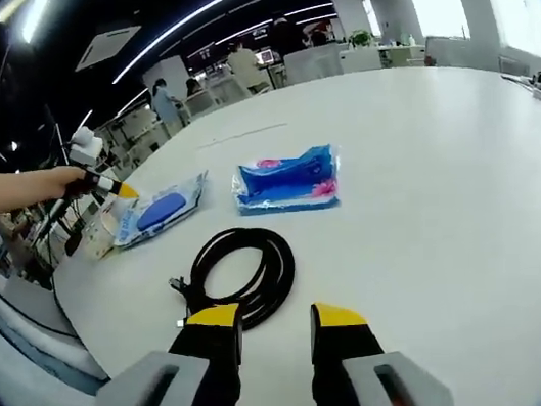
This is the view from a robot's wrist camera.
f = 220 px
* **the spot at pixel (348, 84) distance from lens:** 65 cm
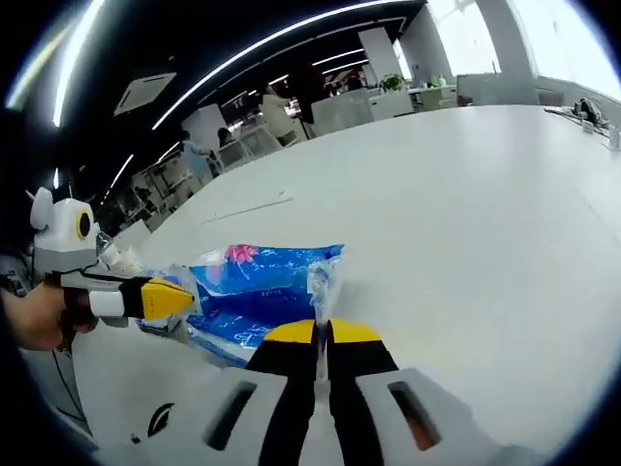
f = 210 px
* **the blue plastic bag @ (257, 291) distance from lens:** 15 cm
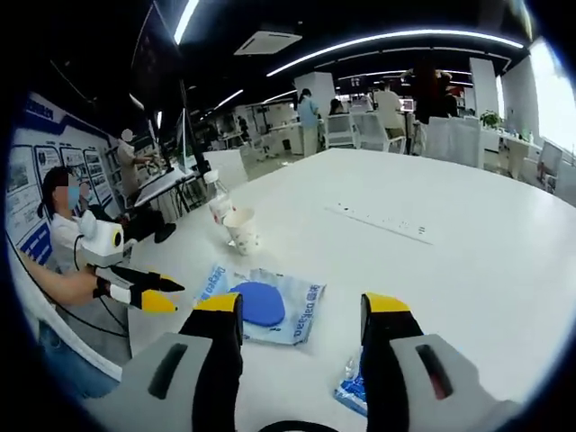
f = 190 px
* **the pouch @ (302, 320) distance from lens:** 22 cm
